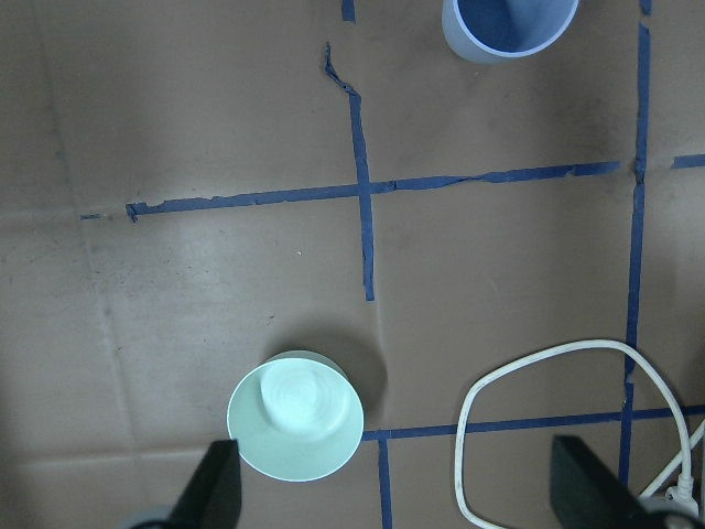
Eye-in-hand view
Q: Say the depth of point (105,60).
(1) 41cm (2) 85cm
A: 1
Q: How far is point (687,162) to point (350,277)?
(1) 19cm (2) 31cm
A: 2
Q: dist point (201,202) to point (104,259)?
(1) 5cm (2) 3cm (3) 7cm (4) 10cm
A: 4
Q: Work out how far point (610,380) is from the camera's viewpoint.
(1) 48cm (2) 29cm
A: 1
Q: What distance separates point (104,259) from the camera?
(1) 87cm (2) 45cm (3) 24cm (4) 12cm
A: 2
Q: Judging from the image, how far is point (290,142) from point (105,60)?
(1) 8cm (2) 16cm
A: 2
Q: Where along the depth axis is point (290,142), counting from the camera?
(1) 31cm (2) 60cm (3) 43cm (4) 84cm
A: 3
